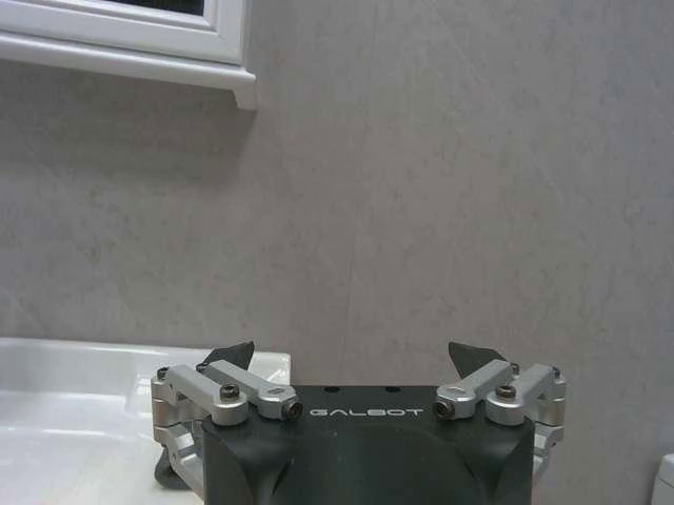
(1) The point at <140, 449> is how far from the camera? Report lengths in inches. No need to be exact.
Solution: 19
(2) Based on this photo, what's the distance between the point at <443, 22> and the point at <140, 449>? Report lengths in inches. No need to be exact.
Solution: 29
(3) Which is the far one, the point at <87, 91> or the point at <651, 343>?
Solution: point at <651, 343>
